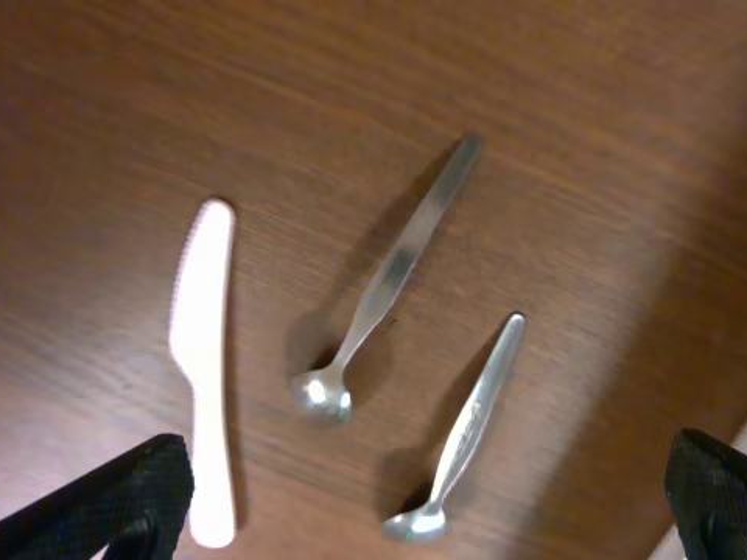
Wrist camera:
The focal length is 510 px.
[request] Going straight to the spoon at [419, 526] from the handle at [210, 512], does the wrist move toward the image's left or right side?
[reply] Right.
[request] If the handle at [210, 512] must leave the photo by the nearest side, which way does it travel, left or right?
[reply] Left.
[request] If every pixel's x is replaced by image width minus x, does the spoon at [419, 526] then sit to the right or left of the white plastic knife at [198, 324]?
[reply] Left.
